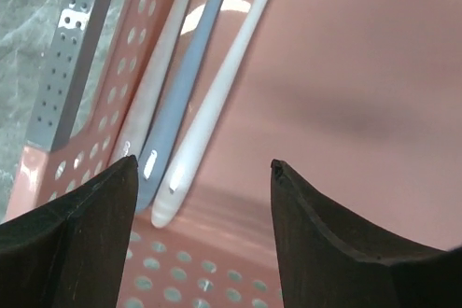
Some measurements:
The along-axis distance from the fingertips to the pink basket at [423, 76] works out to 7.2 cm.
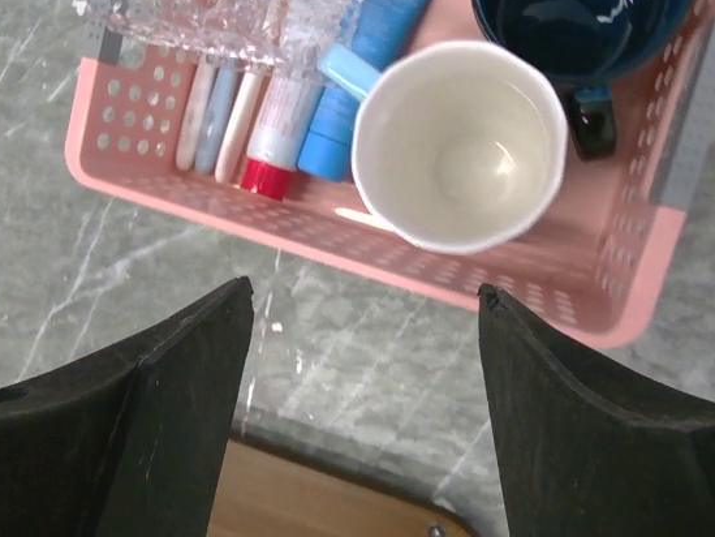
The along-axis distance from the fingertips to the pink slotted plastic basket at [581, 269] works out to 10.1 cm.
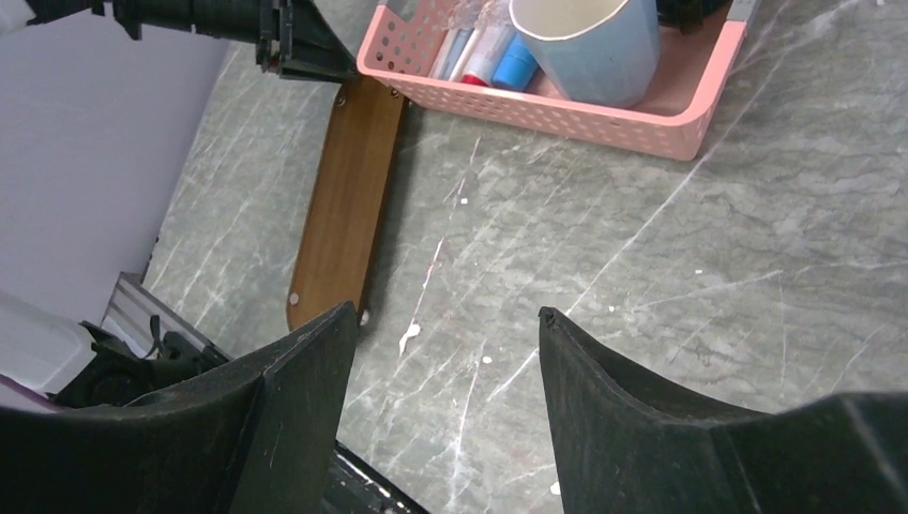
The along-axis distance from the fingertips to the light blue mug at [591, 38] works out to 18.7 cm.
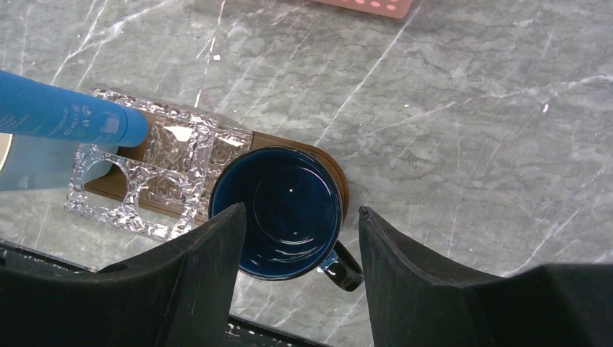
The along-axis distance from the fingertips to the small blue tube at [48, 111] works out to 4.1 cm.
